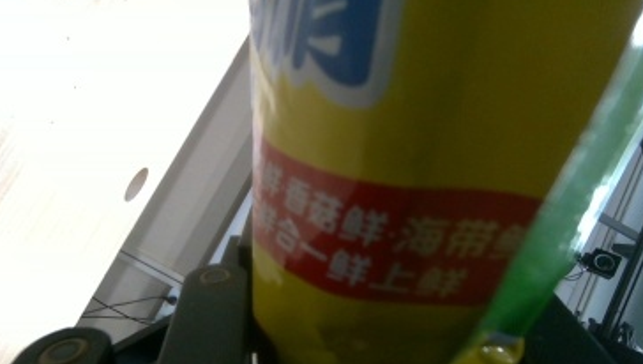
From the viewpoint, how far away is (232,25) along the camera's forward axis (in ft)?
1.66

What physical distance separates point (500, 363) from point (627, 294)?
153.9cm

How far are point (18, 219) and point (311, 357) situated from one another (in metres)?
0.32

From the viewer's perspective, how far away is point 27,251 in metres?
0.32

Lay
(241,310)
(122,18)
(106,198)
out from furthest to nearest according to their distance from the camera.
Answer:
(106,198)
(122,18)
(241,310)

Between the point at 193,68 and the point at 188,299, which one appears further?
the point at 193,68

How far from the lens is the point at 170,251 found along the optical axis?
155.8 cm

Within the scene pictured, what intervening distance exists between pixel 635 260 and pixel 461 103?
5.178 ft

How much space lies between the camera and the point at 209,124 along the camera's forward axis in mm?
1487

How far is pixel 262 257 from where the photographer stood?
6.6 cm

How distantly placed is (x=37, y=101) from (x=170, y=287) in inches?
59.95

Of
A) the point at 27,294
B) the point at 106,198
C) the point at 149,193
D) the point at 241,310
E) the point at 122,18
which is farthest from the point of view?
the point at 149,193

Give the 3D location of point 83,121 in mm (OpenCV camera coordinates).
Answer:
(-191, -49, 300)

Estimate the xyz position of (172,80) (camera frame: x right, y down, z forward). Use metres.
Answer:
(-0.166, -0.113, 0.420)

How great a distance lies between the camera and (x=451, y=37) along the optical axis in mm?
43

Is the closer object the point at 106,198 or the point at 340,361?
the point at 340,361

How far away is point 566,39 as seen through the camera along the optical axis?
1.72 inches

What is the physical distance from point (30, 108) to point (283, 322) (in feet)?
0.85

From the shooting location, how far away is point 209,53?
1.578 ft

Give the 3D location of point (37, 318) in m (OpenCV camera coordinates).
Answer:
(-0.315, 0.152, 0.406)

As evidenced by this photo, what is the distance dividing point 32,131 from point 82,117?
4.9cm

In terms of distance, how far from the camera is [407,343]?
0.202 feet

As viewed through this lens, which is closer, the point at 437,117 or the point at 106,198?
the point at 437,117
